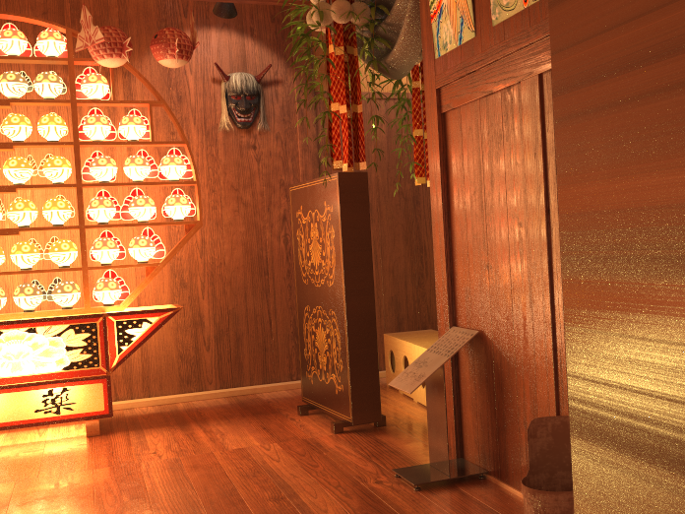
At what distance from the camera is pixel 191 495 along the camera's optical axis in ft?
11.1

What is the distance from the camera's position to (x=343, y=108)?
14.0ft

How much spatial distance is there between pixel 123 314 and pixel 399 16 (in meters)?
2.12

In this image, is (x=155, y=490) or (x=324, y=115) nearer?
(x=155, y=490)

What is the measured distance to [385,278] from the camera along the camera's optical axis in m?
5.94

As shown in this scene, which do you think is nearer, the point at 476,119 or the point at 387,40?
the point at 476,119

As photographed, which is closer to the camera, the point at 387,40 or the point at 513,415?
the point at 513,415

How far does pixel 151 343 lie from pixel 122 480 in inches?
74.7

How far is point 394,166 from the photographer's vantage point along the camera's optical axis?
5.96 m

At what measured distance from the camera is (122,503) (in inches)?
132

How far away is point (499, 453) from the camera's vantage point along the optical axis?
3.13 m

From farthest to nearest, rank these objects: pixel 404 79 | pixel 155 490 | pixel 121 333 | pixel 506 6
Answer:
1. pixel 404 79
2. pixel 121 333
3. pixel 155 490
4. pixel 506 6

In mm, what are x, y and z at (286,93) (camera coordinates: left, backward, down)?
(353, -5763, -1064)

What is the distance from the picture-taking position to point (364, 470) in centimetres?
351

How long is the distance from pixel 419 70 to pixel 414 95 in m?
0.37

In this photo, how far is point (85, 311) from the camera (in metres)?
4.83

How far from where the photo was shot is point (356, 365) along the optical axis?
4.16 meters

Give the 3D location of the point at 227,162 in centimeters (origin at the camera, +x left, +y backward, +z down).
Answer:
(71, -566, -59)

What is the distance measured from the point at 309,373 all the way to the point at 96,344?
1.10 m

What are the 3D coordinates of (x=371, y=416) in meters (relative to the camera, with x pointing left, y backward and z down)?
(-0.14, -4.19, 0.76)

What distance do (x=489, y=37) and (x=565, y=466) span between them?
57.0 inches

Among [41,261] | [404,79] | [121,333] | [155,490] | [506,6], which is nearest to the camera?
[506,6]

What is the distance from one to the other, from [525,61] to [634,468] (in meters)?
2.55
